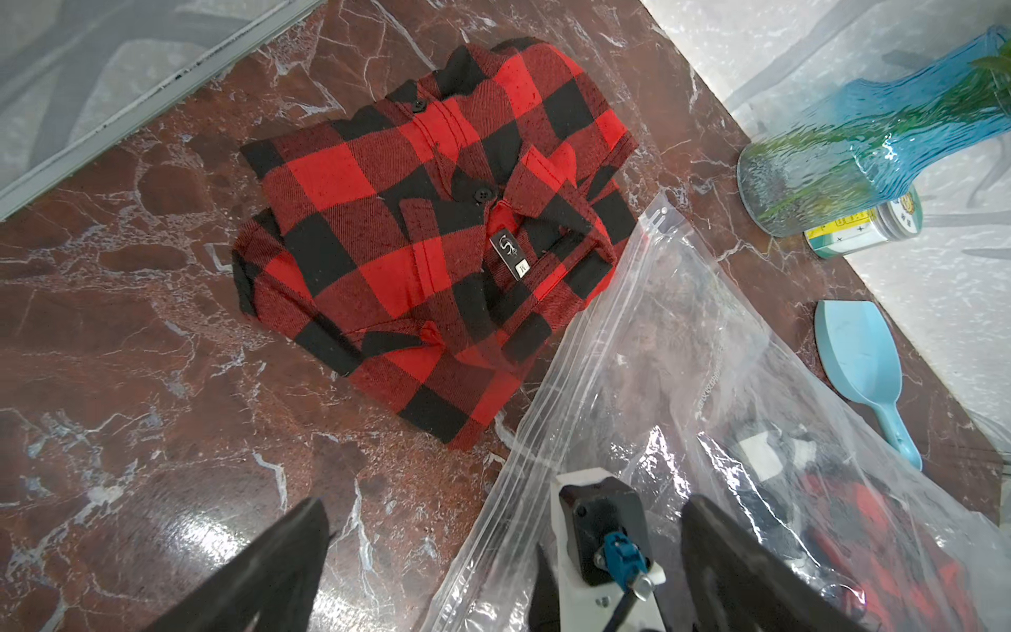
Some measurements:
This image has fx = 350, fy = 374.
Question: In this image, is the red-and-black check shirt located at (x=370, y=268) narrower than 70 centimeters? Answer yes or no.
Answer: yes

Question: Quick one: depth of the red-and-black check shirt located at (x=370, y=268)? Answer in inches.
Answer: approx. 8.9 inches

